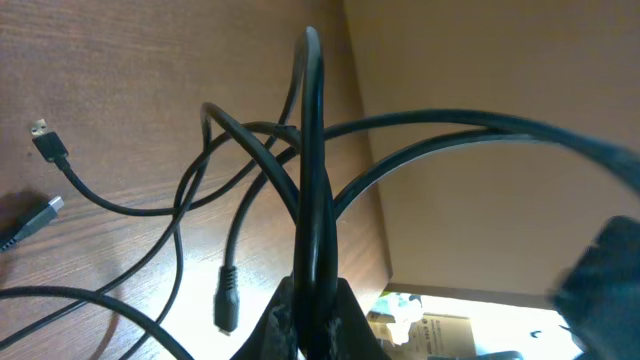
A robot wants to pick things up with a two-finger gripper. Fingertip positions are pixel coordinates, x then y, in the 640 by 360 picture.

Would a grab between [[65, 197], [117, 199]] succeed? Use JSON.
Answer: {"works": false, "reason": "slips"}

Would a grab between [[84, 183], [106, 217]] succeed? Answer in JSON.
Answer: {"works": false, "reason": "finger_hits_object"}

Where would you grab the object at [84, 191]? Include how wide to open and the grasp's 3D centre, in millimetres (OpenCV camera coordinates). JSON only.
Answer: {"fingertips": [[64, 199], [92, 175]], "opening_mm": 31, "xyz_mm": [-216, 6, 287]}

